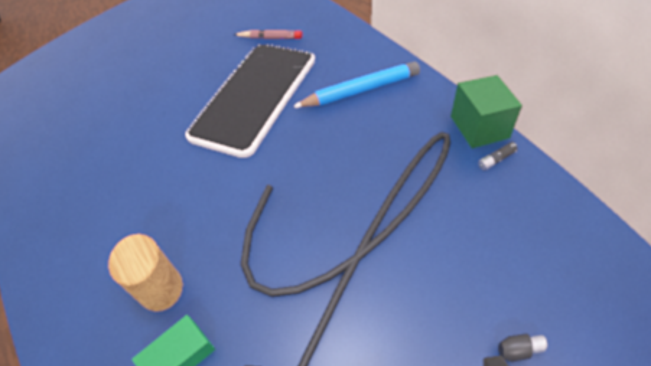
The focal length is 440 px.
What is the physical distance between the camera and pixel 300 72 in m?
0.467

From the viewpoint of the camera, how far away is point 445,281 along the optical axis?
0.324 metres

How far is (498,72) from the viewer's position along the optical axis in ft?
2.567

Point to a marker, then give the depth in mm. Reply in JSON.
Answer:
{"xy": [361, 84], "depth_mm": 443}

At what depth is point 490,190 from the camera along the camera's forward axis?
1.218 ft

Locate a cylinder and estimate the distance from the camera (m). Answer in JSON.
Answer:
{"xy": [145, 273], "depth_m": 0.284}

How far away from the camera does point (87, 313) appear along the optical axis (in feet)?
1.061

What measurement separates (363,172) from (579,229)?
202 millimetres

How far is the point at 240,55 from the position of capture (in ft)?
1.666

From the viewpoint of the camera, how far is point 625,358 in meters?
0.268

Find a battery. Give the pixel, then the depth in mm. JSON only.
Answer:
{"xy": [498, 156], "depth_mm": 382}

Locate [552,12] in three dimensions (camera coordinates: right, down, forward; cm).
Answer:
(35.8, -27.9, 60.5)

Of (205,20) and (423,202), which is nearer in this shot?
(423,202)

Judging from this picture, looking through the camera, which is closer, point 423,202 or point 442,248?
point 442,248

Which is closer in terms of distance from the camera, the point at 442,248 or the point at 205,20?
the point at 442,248

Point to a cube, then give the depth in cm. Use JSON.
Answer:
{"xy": [485, 110], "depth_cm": 36.8}

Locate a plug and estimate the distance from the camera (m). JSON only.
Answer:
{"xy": [521, 346], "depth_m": 0.269}

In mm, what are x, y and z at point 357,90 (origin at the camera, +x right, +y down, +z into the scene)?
(32, -95, 444)

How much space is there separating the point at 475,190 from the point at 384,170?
0.273 feet

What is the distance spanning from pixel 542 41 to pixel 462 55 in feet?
0.678

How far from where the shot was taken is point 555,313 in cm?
29.9

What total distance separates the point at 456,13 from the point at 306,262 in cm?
65.5
